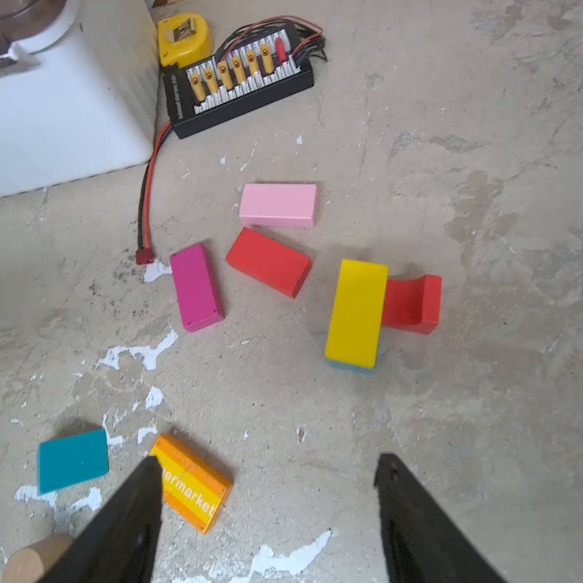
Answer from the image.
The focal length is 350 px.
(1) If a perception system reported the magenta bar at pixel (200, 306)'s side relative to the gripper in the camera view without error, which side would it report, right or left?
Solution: Left
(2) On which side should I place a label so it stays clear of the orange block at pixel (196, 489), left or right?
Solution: Right
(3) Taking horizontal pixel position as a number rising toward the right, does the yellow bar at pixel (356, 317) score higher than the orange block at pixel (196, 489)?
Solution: Yes
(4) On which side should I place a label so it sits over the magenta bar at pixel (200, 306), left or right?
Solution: Left
